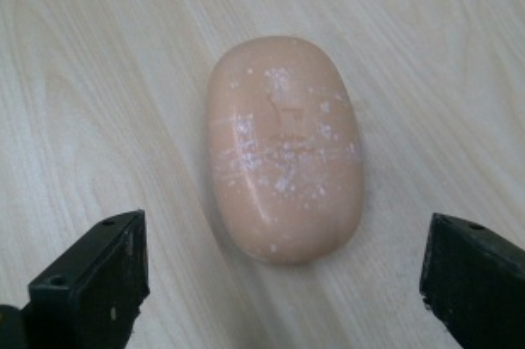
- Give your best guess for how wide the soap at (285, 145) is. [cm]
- 5.8 cm
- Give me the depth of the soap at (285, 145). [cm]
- 13.3 cm
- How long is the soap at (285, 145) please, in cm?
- 9.1 cm
